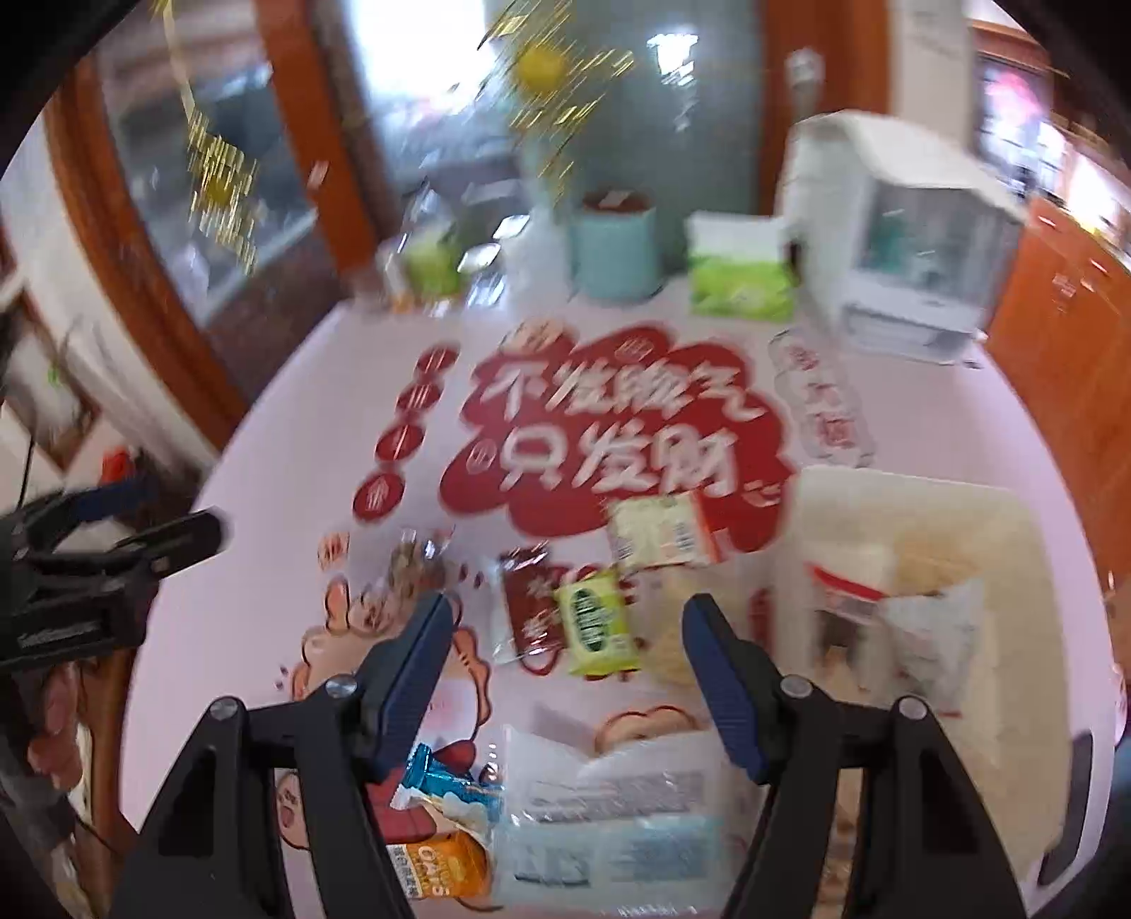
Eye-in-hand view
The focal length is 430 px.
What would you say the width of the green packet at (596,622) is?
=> It measures about 4.2 cm.
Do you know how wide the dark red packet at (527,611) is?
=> Around 3.3 cm across.
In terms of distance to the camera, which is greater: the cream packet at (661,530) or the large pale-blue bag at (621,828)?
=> The cream packet is farther.
